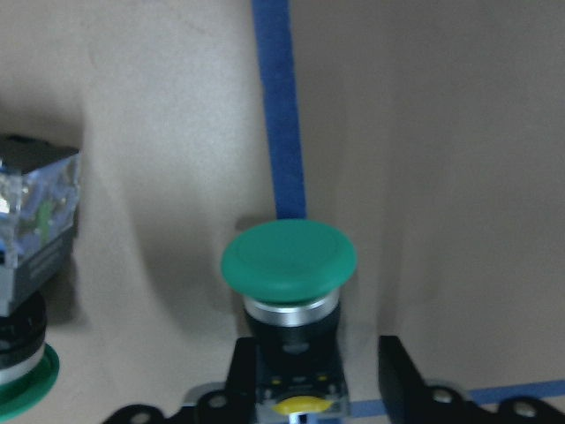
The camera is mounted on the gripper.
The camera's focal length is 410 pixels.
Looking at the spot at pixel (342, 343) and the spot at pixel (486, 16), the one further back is the spot at pixel (342, 343).
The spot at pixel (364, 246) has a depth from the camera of fourteen centimetres.
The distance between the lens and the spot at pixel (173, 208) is thirteen centimetres.
